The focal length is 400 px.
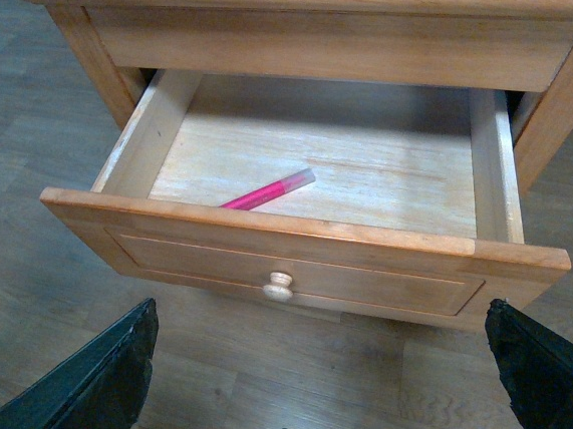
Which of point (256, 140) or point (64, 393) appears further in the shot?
point (256, 140)

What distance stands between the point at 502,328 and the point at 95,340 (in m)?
0.09

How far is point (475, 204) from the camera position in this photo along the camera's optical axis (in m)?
0.39

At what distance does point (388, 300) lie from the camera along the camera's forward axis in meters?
0.33

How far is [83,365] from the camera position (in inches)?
2.91

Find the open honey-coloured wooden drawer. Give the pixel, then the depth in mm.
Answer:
(380,286), 309 mm

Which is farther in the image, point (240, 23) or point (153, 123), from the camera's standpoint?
point (153, 123)

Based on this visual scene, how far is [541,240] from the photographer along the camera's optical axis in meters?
0.69

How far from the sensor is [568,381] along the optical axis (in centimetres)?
7.1

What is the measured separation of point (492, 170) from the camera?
13.63 inches

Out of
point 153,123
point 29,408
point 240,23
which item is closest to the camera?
point 29,408

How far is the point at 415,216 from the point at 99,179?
0.30m

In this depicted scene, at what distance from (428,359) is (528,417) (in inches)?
22.34

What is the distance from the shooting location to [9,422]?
2.43 inches

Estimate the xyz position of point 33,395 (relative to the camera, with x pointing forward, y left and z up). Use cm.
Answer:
(6.7, 4.3, -3.1)

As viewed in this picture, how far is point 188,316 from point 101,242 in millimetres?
350

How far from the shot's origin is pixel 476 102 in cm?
42.6

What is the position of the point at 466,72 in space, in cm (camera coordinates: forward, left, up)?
(30.9, -13.9, 11.0)

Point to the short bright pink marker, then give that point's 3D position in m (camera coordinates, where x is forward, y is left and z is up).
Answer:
(266, 191), at (0.406, 0.020, 0.023)
